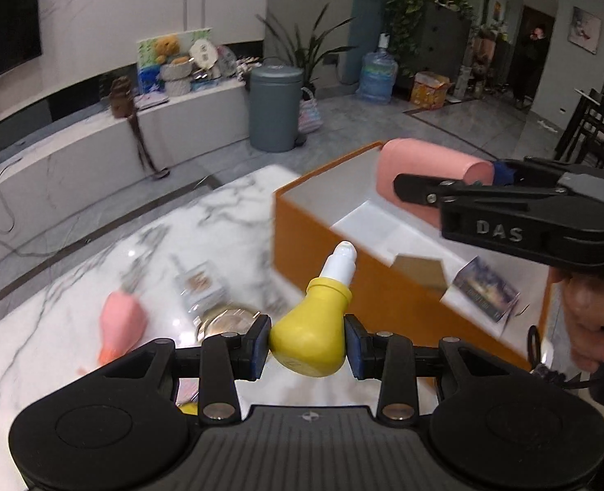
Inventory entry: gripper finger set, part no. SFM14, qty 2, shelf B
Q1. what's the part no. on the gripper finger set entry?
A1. SFM14

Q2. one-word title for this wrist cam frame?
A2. Grasping

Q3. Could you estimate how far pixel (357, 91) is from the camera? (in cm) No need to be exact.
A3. 221 centimeters

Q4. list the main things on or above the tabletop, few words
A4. open box, yellow bottle, pink bottle, black grippers

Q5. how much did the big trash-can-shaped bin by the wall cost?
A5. Can't tell the bin's price from a photo.

